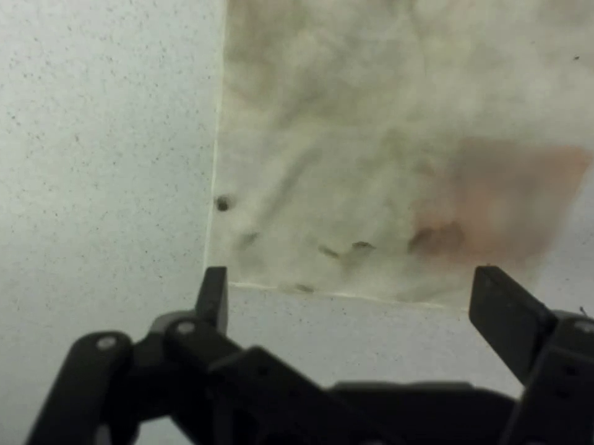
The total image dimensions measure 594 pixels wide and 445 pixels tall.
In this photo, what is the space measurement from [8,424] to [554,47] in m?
0.639

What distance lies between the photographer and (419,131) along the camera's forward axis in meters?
0.348

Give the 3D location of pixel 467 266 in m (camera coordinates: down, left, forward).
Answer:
(0.038, -0.146, 0.404)

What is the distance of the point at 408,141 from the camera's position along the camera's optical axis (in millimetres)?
350

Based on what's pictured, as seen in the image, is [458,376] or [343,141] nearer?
[343,141]

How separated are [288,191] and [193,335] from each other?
0.264 metres

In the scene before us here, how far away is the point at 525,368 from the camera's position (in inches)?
5.44

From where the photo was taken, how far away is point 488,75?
33.1 centimetres

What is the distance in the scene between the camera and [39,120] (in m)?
0.336

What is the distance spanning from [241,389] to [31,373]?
47.6 centimetres

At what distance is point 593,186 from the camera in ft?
1.226

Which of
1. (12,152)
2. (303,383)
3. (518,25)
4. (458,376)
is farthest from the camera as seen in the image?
(458,376)

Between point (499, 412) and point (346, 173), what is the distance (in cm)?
28.0

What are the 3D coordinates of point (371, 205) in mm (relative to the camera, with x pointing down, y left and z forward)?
(-14, -60, 375)

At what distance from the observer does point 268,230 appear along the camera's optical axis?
38.5cm

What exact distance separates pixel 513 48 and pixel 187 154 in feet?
0.800

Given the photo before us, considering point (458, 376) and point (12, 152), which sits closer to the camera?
point (12, 152)

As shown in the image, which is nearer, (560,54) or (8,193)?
(560,54)

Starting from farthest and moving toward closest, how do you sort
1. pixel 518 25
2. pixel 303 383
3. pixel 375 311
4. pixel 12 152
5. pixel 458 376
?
pixel 458 376 > pixel 375 311 > pixel 12 152 > pixel 518 25 > pixel 303 383

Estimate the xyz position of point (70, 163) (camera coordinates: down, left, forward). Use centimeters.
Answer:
(-4.8, 18.3, 35.3)

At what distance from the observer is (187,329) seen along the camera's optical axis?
0.368 feet

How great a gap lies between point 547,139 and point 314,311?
235mm

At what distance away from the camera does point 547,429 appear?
0.077 meters
